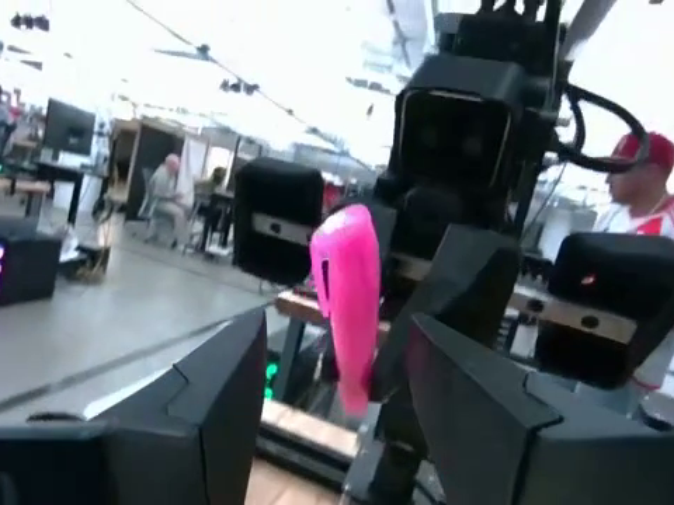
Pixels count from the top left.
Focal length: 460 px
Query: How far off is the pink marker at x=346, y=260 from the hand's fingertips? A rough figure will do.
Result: 0.02 m
